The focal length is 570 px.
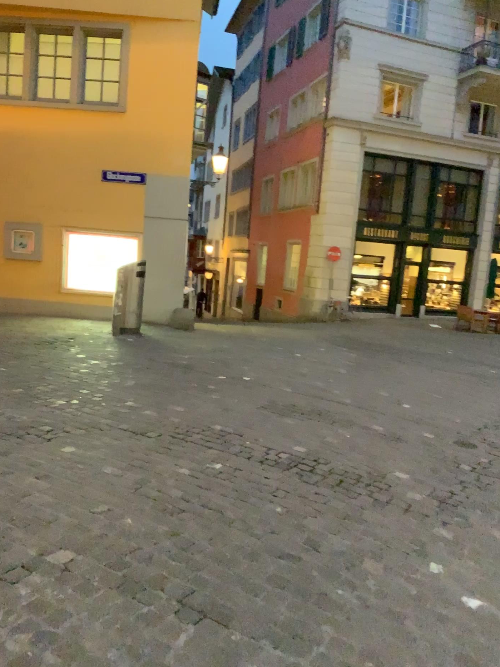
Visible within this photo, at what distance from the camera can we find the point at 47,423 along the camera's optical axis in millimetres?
4257

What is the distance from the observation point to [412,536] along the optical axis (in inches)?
113

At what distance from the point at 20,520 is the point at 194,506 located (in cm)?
85

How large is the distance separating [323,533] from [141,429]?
1.88 metres

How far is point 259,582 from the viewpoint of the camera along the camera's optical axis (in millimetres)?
2366

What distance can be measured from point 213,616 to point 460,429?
337 cm

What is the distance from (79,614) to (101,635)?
0.15 m

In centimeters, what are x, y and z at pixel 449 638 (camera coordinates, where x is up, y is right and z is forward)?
(-112, 74, 213)

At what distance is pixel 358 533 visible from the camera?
2862 mm

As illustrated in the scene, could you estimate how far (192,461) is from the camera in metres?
3.67

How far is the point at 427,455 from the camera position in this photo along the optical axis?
4.16 metres

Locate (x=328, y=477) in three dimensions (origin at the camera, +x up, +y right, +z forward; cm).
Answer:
(-90, 49, 359)

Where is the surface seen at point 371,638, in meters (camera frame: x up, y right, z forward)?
(-1.10, 0.44, 2.08)

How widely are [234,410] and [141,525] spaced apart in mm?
2253

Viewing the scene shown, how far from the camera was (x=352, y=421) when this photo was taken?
4894 mm

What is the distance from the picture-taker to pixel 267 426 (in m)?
4.55

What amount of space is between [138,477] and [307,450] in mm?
1286

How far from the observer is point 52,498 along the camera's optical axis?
298 centimetres
